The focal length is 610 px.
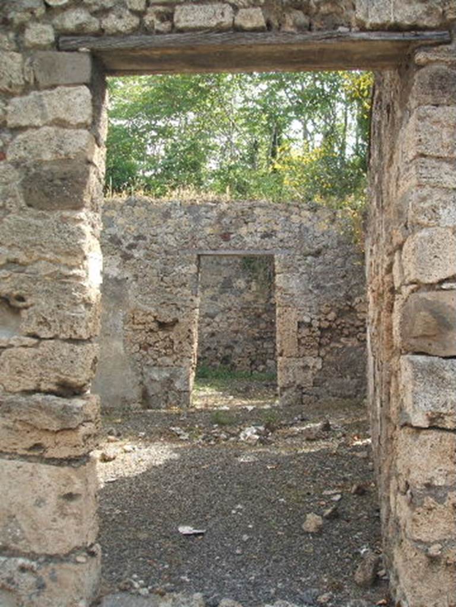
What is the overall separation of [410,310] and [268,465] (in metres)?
3.18

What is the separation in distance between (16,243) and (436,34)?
2.25 meters

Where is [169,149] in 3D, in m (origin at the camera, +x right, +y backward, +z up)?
(-1.83, -19.09, 4.83)

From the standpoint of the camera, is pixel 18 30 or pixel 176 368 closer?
pixel 18 30

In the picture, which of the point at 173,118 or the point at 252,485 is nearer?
the point at 252,485

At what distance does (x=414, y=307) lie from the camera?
2.83 metres

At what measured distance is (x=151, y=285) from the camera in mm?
8953

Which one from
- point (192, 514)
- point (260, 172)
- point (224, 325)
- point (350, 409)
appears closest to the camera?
point (192, 514)

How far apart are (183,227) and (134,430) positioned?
10.2ft

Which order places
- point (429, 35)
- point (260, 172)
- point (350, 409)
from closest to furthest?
point (429, 35), point (350, 409), point (260, 172)

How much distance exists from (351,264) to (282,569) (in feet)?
19.7

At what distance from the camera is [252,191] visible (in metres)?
17.2

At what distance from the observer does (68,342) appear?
299 centimetres

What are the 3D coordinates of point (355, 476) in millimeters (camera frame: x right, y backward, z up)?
(1094, -5230, -1480)

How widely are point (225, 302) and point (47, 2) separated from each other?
33.8ft

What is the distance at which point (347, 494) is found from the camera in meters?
4.77

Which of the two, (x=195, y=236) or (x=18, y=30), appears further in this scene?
(x=195, y=236)

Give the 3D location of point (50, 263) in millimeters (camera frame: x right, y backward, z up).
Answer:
(-878, -3020, 198)

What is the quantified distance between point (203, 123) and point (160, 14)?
16.8 metres

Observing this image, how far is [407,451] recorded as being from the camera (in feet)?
9.24

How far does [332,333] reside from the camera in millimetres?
8969

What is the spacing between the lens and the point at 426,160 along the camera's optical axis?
285 cm

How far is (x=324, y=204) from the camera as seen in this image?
9031mm
